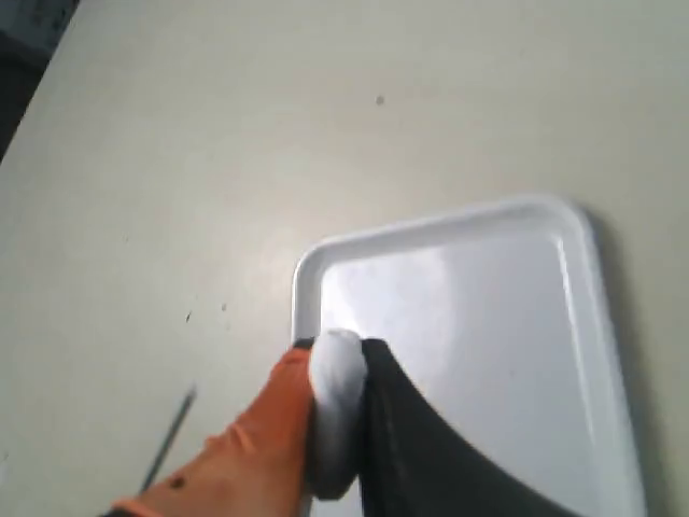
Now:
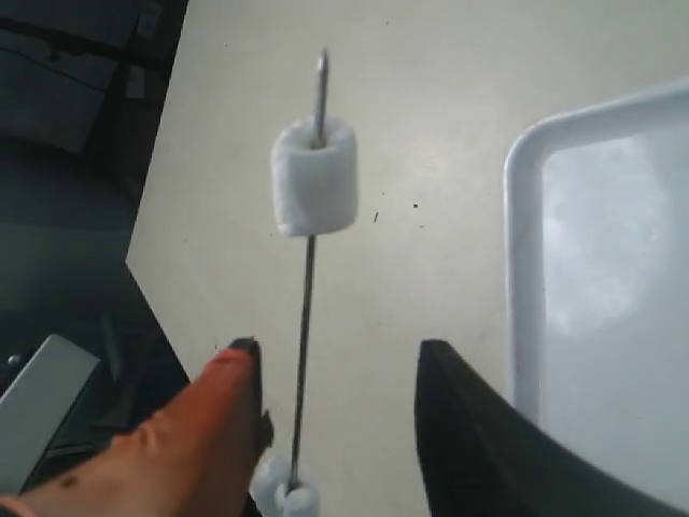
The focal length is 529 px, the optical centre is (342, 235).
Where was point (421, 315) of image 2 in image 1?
[219, 408]
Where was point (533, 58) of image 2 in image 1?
[320, 193]
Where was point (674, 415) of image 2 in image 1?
hidden
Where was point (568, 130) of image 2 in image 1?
[341, 250]
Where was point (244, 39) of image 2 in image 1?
[80, 146]
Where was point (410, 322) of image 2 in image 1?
[209, 417]
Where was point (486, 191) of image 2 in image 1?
[281, 295]
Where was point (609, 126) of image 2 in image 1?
[367, 249]
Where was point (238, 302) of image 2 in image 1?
[33, 408]
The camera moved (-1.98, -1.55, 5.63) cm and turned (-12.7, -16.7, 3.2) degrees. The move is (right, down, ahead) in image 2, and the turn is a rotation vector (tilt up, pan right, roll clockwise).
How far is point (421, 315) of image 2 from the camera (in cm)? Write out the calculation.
Match in image 1: (219, 408)
Lens distortion: small
Without the rotation = (219, 408) rotated by (12.7, 16.7, -3.2) degrees = (384, 284)
Shift in x = 384 - 421 = -37 px
Pixels from centre = 384 - 342 = 42 px
Depth = (focal length · move right - pixels from centre · move ahead) / shift = (529 · (-1.98) - 42 · 5.63) / (-37) = (-1047.42 - 236.46) / (-37) = -1283.88 / (-37) = 34.7 cm
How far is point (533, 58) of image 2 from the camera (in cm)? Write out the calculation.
Match in image 1: (320, 193)
Lens distortion: small
Without the rotation = (320, 193) rotated by (12.7, 16.7, -3.2) degrees = (474, 64)
Shift in x = 474 - 533 = -59 px
Pixels from centre = 474 - 342 = 132 px
Depth = (focal length · move right - pixels from centre · move ahead) / shift = (529 · (-1.98) - 132 · 5.63) / (-59) = (-1047.42 - 743.16) / (-59) = -1790.58 / (-59) = 30.3 cm
